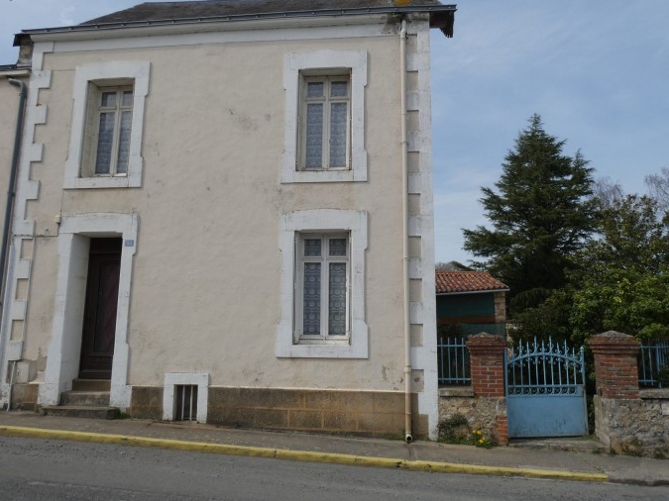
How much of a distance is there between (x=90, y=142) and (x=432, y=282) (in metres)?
6.20

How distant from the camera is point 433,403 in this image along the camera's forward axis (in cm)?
785

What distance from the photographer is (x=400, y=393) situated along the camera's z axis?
792 centimetres

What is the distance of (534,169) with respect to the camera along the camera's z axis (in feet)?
90.6

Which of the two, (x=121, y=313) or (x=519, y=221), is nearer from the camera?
(x=121, y=313)

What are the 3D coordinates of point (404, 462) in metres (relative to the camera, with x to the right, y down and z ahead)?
(0.85, 2.58, 6.71)

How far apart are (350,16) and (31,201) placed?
6.08 metres

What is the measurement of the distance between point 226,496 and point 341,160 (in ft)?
17.6

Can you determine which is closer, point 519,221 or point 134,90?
point 134,90

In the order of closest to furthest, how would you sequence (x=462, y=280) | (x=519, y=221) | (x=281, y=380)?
(x=281, y=380), (x=462, y=280), (x=519, y=221)

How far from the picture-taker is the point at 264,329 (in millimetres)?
8338

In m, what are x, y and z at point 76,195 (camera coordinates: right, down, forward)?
(-4.24, -0.91, 9.02)

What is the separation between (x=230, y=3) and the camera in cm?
1134

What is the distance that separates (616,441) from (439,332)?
4499mm

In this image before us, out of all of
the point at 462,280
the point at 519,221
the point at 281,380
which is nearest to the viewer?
the point at 281,380

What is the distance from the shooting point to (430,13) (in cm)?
874

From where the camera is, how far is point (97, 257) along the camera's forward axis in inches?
368

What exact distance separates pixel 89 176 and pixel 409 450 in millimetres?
6699

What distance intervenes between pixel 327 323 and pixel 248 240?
5.85 feet

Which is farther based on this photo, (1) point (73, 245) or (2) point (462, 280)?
(2) point (462, 280)

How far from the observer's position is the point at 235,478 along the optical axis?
5.87 meters

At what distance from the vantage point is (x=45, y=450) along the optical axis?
6.74 metres

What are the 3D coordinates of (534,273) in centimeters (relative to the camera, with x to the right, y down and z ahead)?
(961, 111, 2630)
